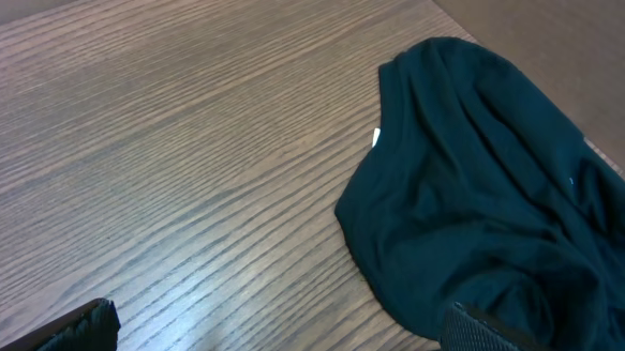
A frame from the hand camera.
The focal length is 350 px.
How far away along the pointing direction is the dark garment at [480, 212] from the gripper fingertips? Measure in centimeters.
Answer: 17.0 cm
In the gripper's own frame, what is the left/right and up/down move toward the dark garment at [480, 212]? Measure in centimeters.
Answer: 15.8 cm right; 5.7 cm down
